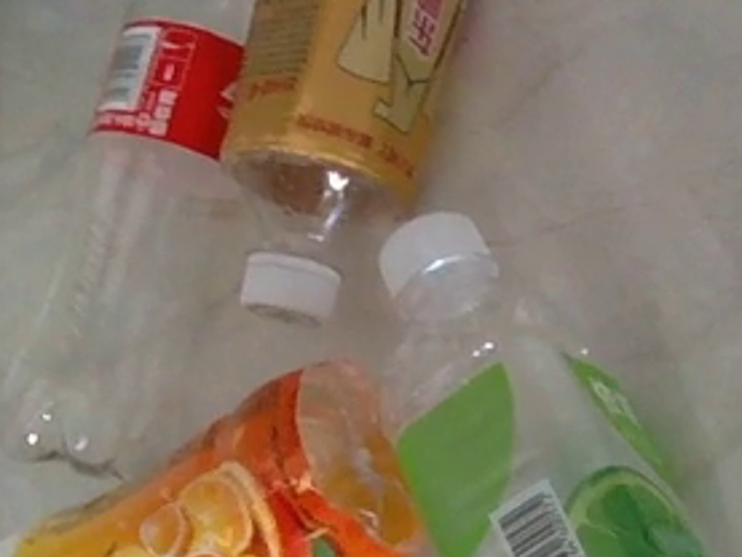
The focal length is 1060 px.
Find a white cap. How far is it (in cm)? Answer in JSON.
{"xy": [440, 236], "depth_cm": 30.9}
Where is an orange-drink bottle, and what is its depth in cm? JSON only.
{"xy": [285, 504], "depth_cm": 28.0}
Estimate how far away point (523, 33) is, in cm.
37.0
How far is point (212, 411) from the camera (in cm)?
38.1
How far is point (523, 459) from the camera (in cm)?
25.0
